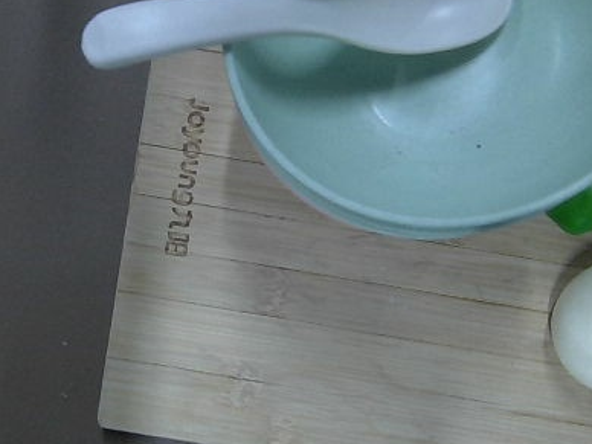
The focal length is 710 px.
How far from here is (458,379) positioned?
1.087 feet

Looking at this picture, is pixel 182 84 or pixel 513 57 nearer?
pixel 513 57

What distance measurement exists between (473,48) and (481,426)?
173mm

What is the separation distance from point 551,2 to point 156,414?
23.8 centimetres

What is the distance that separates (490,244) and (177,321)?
0.486 feet

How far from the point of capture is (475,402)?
33.2 centimetres

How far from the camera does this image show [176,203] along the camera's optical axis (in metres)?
0.321

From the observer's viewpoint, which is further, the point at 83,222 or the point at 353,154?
the point at 83,222

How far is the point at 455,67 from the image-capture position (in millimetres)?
270

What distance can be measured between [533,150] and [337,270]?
11.1 centimetres

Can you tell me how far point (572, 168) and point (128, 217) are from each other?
19.0cm

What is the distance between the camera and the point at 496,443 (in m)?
0.333

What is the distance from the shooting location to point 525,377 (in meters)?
0.333

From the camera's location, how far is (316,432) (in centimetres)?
32.8

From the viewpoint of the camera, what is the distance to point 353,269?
327 millimetres

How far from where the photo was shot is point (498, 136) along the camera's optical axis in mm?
260

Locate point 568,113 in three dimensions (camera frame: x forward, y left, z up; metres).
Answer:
(0.245, -0.091, 0.036)

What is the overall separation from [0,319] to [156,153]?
0.109 metres

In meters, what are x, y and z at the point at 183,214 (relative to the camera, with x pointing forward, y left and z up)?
(0.321, 0.052, 0.004)

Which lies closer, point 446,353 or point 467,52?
point 467,52

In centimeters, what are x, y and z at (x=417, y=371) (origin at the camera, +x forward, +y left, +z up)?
(33.0, -5.6, -7.0)
